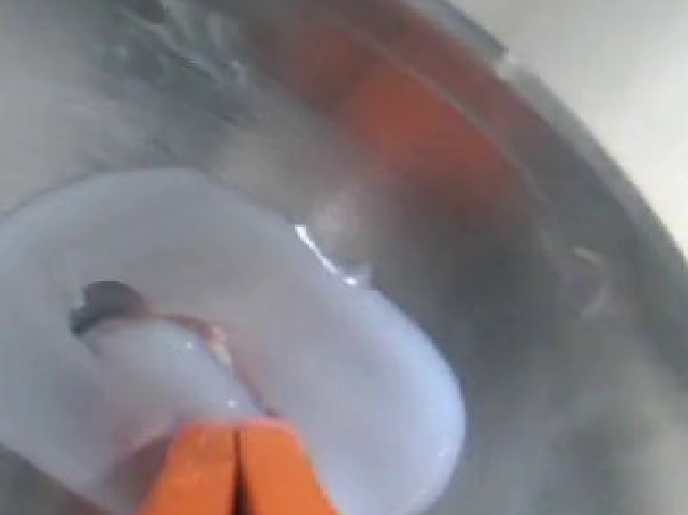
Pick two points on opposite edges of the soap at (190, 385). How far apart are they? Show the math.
True span ≈ 4.7 cm
Opposite edges: (105, 514), (294, 228)
Apparent span = √((294 − 105)² + (514 − 228)²) = 343 px
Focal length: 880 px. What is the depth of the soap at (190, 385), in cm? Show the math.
Depth = focal length × true span ÷ apparent span = 880 × 4.7 ÷ 343 = 12.1 cm
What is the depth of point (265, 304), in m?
0.119
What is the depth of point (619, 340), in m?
0.122
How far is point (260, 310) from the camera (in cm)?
11.9
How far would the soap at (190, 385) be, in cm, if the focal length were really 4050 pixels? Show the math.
Depth = focal length × true span ÷ apparent span = 4050 × 4.7 ÷ 343 = 55.5 cm
